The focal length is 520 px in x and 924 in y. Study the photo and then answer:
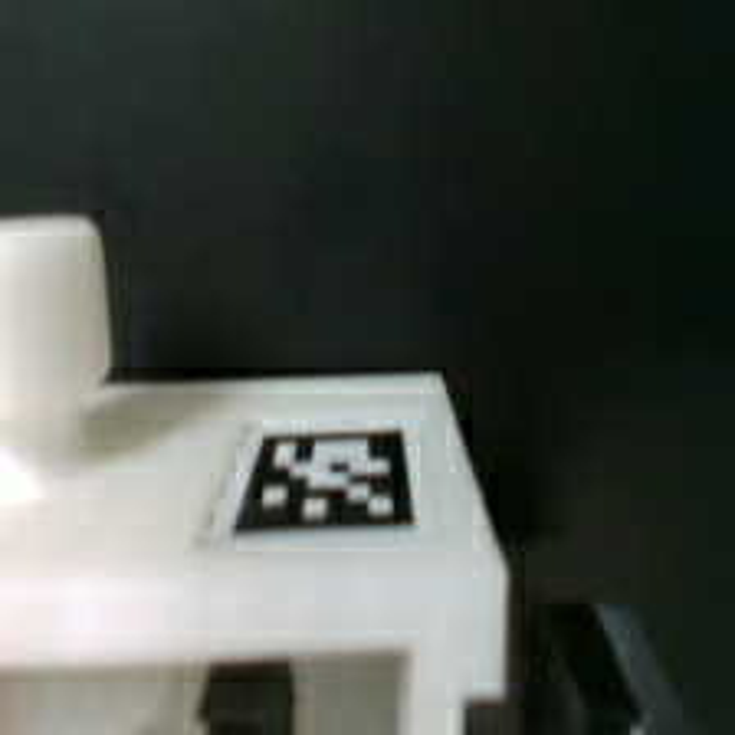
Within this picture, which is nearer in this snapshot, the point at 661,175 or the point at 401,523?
the point at 401,523

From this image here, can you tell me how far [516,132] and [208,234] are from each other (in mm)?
53

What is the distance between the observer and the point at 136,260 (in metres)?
0.089

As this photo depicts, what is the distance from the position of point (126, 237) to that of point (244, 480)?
4.1cm

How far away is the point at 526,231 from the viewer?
89 mm

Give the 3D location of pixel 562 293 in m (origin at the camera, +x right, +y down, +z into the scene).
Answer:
(0.033, -0.007, 0.091)

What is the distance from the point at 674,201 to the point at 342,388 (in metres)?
0.059

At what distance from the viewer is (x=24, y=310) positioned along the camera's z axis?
0.200 feet

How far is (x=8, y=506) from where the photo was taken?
6.1 cm

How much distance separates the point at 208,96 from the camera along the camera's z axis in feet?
0.280

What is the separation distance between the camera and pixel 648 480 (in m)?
0.097

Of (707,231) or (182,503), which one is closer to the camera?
(182,503)

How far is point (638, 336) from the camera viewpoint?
9.3 centimetres

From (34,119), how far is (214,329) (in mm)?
34

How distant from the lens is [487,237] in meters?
0.089

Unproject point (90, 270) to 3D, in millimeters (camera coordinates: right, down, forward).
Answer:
(-36, -7, 67)

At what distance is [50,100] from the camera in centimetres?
8.5

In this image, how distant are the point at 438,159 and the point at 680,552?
0.207ft

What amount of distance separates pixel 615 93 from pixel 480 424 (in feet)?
0.126

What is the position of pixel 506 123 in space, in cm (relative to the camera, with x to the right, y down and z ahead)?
(2.2, -2.2, 8.7)

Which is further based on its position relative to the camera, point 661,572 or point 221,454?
point 661,572
